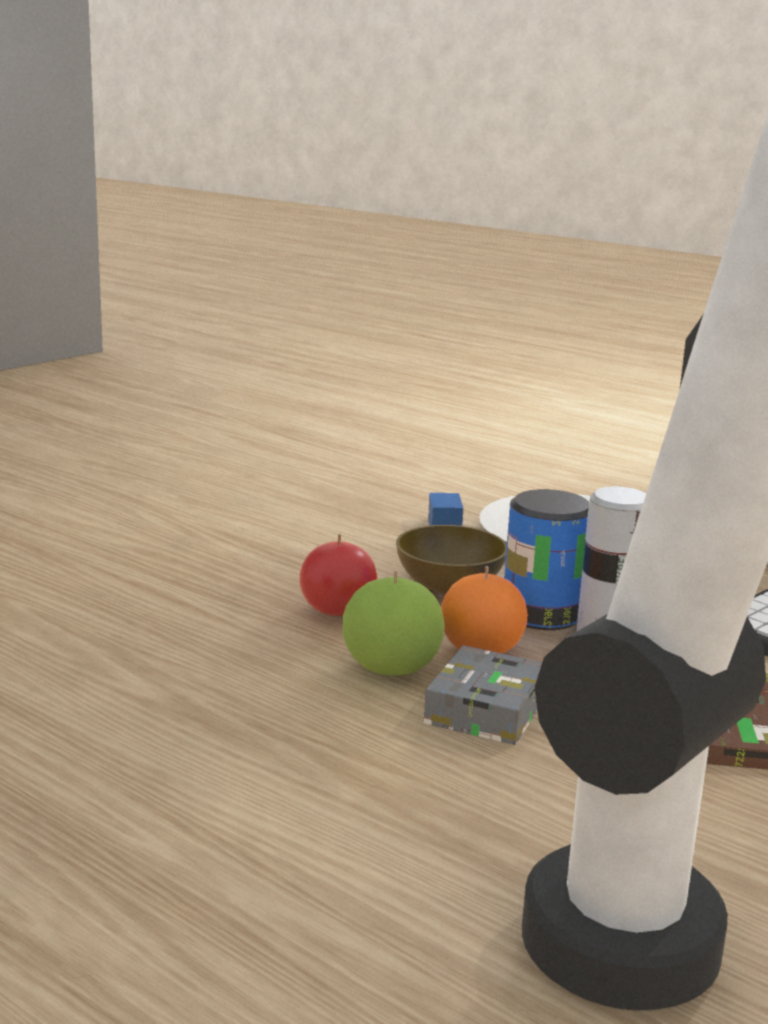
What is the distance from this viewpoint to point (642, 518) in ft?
1.985

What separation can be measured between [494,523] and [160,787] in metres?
0.573

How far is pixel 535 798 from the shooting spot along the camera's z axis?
2.775 feet

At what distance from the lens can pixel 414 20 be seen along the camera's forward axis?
12.746 feet

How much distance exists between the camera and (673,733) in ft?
1.947

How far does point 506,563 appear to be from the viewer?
1.109 metres

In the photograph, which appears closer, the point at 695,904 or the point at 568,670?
the point at 568,670

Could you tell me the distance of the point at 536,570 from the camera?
107.9 centimetres

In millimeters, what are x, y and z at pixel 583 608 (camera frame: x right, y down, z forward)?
(171, 83, 1066)

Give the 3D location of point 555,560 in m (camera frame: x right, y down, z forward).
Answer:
(0.148, 0.042, 1.074)

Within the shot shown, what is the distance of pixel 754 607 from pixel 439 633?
320 millimetres

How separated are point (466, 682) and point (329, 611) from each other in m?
0.194

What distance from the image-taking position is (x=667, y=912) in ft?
2.182

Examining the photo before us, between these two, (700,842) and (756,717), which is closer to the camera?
(700,842)

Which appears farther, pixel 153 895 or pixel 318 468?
pixel 318 468

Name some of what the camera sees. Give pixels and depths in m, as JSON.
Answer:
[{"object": "bowl", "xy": [449, 551], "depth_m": 1.223}, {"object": "box", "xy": [484, 695], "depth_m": 0.920}]

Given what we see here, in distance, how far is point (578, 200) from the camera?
12.081ft

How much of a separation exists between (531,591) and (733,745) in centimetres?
25.0
